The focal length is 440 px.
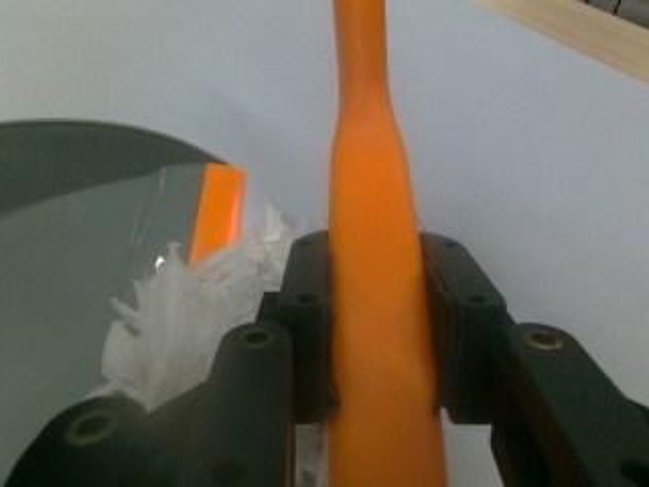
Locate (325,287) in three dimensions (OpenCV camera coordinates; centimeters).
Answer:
(0.0, 0.8, 8.6)

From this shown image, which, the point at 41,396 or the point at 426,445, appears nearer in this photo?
the point at 426,445

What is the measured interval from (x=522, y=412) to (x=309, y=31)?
0.255m

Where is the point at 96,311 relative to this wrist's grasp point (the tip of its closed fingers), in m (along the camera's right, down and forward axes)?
(-0.096, 0.019, 0.053)

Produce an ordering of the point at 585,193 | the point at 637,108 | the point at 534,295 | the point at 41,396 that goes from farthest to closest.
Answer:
the point at 637,108 > the point at 585,193 > the point at 534,295 > the point at 41,396

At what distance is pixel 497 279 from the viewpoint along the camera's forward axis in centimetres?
17.6

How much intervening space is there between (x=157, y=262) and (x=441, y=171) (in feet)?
0.432

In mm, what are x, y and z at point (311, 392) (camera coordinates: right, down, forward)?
(-2, 27, 80)

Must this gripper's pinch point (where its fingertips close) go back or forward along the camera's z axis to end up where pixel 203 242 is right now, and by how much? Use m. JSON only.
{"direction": "forward", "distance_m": 0.069}

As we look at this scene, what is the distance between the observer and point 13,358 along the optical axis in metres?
0.155

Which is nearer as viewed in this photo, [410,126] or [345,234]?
[345,234]

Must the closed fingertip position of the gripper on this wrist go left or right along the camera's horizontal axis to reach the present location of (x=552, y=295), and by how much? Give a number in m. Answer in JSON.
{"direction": "right", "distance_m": 0.079}

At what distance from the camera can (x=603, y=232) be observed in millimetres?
189

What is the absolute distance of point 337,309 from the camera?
0.092 meters

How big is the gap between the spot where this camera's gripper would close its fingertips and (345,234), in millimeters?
11

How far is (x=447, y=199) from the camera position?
19.7 centimetres

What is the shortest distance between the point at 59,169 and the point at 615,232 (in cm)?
24.6

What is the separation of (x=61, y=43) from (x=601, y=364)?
31.0cm

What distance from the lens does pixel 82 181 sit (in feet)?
0.641

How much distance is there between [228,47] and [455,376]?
0.235 metres

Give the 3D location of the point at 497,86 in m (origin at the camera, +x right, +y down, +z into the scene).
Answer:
(0.096, -0.087, 0.240)

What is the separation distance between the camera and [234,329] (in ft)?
0.246

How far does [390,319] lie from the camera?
89 mm

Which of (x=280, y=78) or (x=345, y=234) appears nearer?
(x=345, y=234)

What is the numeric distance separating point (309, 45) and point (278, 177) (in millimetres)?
102

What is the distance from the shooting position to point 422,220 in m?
0.190

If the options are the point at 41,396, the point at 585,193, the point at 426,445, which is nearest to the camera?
the point at 426,445
